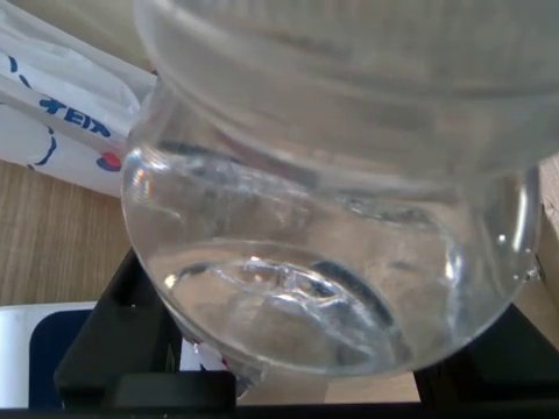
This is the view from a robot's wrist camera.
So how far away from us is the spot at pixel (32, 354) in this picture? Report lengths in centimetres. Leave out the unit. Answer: 12.6
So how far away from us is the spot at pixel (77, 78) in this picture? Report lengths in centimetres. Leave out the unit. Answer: 16.0
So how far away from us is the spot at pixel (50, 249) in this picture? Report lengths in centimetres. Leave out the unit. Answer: 19.8
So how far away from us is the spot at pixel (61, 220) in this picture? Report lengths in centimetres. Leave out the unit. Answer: 20.7
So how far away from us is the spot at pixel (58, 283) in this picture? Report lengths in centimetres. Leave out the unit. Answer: 19.7
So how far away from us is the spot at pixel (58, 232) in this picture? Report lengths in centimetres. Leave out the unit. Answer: 20.4
